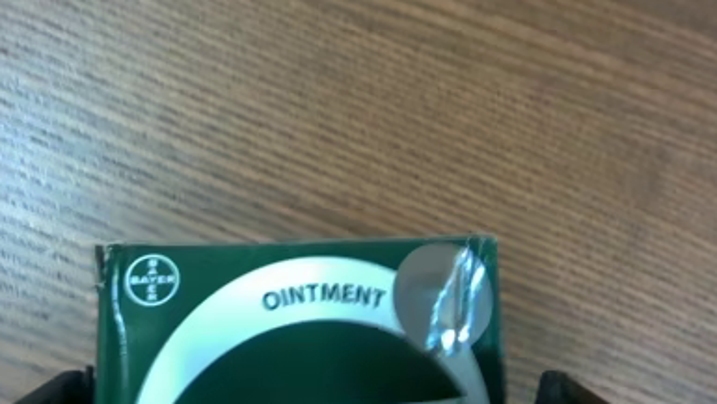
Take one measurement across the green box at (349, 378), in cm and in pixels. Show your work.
Real size ≈ 6.0 cm
Edge pixels: (97, 378), (501, 378)
Size in pixels = 501 - 97 = 404 px
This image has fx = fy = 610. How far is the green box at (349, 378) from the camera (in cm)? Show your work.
Depth = focal length * real size / size in pixels = 610 * 6.0 / 404 = 9.1 cm
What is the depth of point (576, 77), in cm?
13.7
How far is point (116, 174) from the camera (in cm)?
11.6
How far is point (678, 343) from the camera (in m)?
0.130
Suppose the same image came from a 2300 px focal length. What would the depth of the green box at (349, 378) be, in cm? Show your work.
Depth = focal length * real size / size in pixels = 2300 * 6.0 / 404 = 34.2 cm
